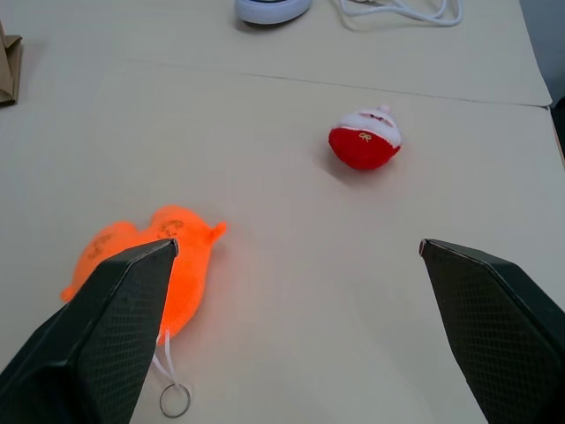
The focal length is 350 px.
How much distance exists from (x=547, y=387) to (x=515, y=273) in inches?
0.84

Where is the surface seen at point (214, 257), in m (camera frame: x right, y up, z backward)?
(-0.046, -0.033, -0.254)

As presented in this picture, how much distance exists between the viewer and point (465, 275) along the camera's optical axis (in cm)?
7.9

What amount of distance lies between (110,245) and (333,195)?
16.5 cm

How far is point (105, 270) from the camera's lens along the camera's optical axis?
0.238 ft

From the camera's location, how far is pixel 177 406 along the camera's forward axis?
0.198 m

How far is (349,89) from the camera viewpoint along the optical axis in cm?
35.4

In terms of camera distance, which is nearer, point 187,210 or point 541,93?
point 187,210

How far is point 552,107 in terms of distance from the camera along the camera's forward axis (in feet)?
1.080

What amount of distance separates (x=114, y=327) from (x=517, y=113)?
380 mm

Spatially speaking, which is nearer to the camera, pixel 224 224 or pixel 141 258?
pixel 141 258

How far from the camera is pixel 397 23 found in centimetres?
42.1

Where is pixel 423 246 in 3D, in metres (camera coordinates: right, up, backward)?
(0.043, -0.010, -0.104)

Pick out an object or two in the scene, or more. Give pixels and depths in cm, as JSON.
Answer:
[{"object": "red toy", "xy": [364, 140], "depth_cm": 26.4}, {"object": "orange toy", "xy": [188, 274], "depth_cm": 20.8}]

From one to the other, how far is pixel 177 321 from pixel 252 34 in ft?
1.224

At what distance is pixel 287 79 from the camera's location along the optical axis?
0.373 m

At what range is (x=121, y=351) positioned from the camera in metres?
0.066

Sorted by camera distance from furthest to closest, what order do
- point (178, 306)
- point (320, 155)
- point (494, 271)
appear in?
point (320, 155), point (178, 306), point (494, 271)
